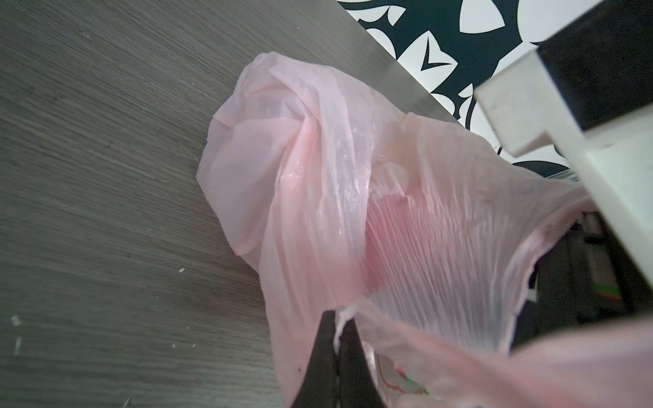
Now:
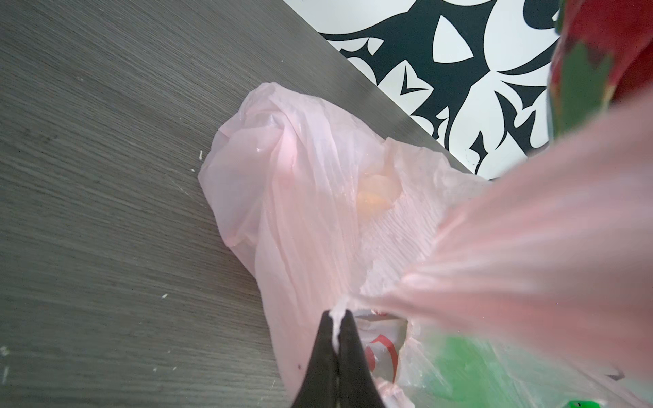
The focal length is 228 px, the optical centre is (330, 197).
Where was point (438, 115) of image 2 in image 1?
[460, 93]
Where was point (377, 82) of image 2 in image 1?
[396, 55]
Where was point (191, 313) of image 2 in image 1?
[210, 289]
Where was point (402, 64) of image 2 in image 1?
[424, 36]
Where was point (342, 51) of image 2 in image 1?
[360, 21]
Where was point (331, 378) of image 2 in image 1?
on the gripper
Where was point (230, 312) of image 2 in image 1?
[249, 289]
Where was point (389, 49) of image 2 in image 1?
[412, 18]
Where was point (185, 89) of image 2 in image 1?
[197, 53]
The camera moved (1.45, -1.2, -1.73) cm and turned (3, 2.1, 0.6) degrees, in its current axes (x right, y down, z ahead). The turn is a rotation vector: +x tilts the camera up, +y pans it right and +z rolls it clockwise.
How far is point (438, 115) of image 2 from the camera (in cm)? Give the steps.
Same point in image 1: (460, 93)
Lens distortion: small, but non-square pixels can throw off triangulation
Depth ≈ 63.2 cm
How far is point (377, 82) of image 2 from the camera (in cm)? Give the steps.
Same point in image 1: (396, 55)
Lens distortion: small, but non-square pixels can throw off triangulation
Depth ≈ 56.3 cm
